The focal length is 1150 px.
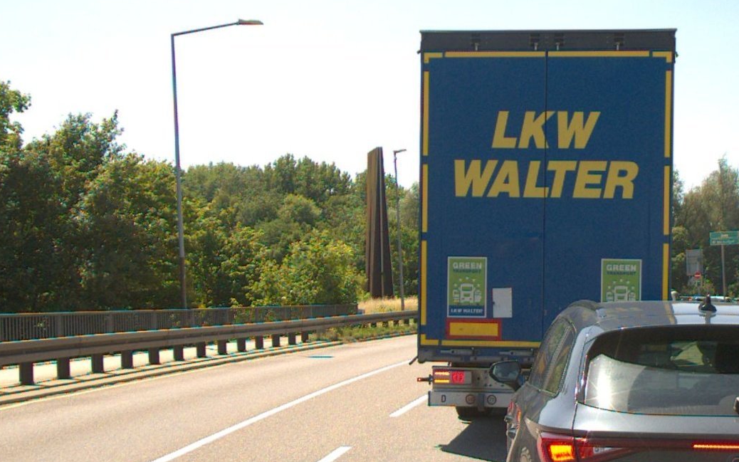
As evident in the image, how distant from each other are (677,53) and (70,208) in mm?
28000

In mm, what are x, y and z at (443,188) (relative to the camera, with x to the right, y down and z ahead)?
(755, -416, 11686)

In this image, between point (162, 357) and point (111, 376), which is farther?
point (162, 357)

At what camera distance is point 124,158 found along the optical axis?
33.8 meters

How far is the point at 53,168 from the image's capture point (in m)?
33.3

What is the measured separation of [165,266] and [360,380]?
16.2 meters

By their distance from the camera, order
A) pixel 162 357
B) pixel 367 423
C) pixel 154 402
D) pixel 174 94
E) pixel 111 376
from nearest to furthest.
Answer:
pixel 367 423 → pixel 154 402 → pixel 111 376 → pixel 162 357 → pixel 174 94

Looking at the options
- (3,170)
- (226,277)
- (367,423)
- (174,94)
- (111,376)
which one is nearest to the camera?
(367,423)

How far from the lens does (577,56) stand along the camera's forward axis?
11.4m

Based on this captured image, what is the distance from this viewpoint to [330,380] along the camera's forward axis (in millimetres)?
20369

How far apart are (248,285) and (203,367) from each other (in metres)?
23.3

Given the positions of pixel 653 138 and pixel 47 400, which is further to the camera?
pixel 47 400

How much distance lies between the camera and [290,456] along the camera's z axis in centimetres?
1078

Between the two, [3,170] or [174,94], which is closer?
[3,170]

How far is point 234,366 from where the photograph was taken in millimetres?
24392

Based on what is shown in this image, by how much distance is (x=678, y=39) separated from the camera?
36.9ft

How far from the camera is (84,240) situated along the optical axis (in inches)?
1328

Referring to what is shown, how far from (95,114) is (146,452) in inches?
1042

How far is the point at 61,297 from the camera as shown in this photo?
1439 inches

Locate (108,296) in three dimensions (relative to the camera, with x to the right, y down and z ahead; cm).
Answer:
(-704, 172, 3210)

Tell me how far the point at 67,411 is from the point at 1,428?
1.89 m

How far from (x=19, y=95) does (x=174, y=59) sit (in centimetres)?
661

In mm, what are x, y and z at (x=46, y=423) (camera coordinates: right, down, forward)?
(-3756, 2154, 13839)
